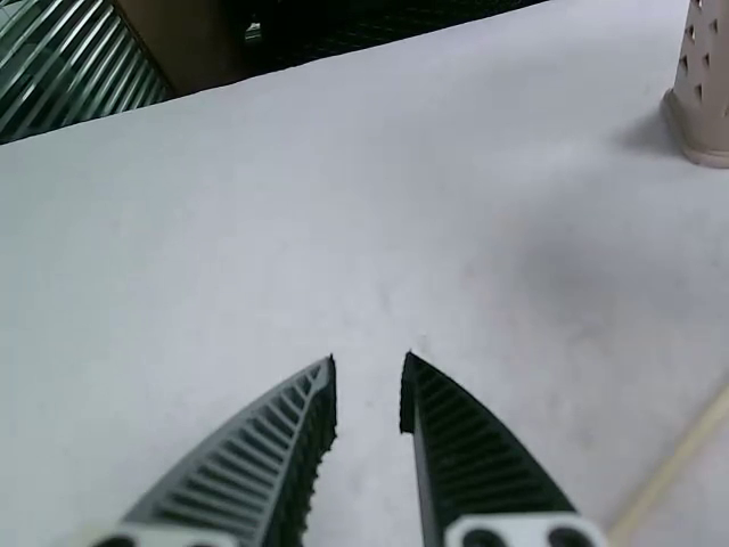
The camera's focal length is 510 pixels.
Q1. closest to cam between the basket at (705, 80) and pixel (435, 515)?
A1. Pixel (435, 515) is the nearer one.

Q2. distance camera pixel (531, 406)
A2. Estimated at 20.8 cm.

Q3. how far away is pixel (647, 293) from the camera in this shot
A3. Roughly 22.7 cm from the viewpoint.

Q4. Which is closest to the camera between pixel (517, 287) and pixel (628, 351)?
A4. Going with pixel (628, 351).

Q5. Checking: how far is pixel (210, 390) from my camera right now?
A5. Estimated at 25.4 cm.

